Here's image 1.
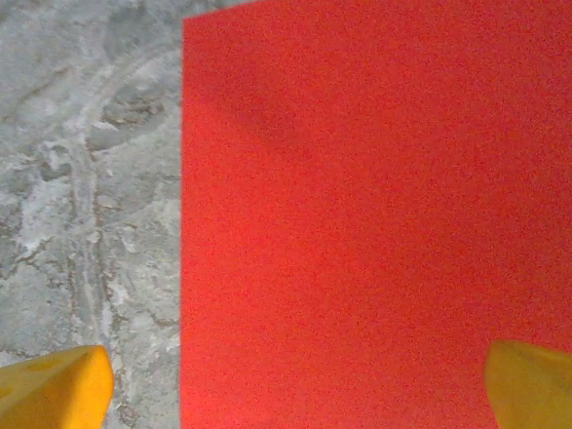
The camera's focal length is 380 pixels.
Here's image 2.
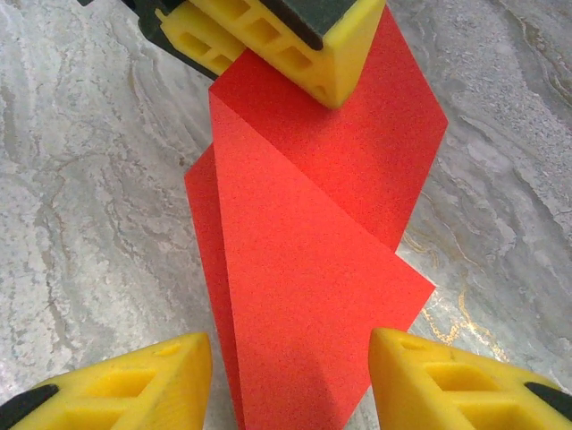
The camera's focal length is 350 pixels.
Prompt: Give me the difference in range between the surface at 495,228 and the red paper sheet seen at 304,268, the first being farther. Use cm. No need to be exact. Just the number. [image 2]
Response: 5

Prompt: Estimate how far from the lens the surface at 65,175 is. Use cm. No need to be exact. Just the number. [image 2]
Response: 15

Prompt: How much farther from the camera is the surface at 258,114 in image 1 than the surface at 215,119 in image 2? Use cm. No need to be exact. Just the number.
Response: 5

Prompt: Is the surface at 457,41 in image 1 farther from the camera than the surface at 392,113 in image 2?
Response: no

